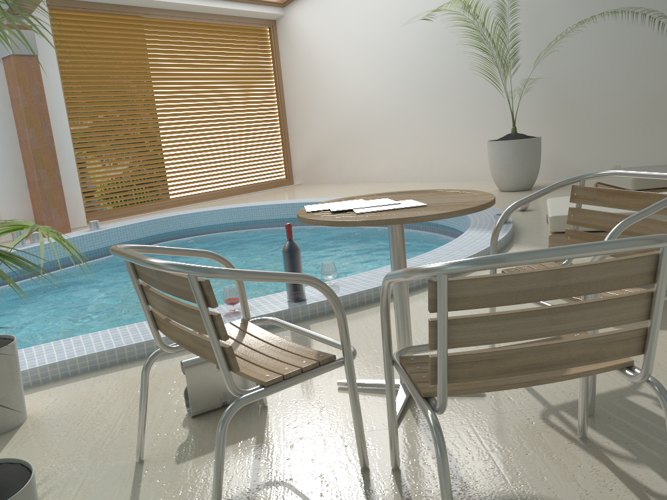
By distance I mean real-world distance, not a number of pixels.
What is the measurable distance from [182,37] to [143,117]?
4.99 ft

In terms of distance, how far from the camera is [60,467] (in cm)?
194

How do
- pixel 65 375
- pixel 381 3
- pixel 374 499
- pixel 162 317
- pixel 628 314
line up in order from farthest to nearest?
pixel 381 3
pixel 65 375
pixel 162 317
pixel 374 499
pixel 628 314

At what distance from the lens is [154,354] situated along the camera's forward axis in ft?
6.29

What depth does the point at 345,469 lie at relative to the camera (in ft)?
5.81

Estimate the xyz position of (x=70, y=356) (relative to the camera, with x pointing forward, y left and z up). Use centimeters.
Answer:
(276, 123, -50)

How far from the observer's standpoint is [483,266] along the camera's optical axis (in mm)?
1144

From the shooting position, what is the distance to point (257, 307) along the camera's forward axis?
3245 mm

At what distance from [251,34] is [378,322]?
8916 mm

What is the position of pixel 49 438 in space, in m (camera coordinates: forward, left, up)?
(2.15, 1.03, -0.69)

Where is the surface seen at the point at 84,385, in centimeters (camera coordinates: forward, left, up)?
(261, 110, -60)

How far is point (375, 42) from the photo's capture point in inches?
375

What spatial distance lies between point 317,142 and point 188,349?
9356 millimetres

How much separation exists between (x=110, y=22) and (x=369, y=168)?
4.59 m

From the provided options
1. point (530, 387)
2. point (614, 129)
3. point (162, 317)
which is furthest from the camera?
point (614, 129)

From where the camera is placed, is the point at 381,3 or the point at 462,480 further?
the point at 381,3

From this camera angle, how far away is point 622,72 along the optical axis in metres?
7.31

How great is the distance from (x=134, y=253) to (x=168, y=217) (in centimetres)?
641

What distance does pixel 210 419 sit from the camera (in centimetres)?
217

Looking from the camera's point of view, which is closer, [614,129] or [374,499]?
[374,499]

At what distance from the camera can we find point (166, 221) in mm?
7696

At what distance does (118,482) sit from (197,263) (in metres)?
4.51

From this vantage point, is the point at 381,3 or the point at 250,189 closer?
the point at 381,3
